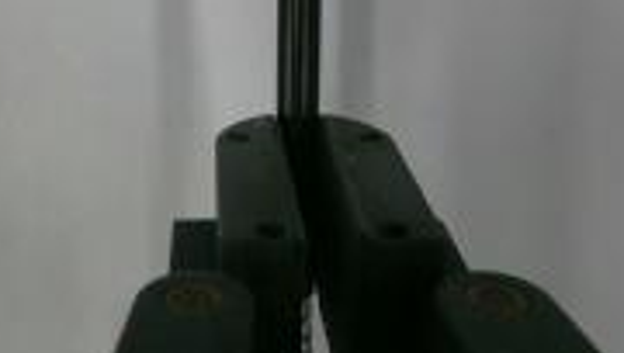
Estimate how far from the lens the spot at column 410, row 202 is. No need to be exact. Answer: approximately 8 centimetres
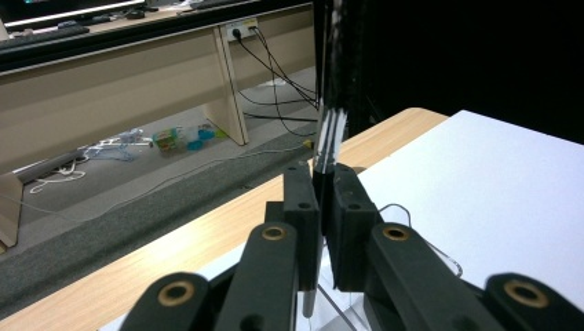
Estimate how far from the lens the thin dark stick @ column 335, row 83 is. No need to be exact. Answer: approximately 8 centimetres
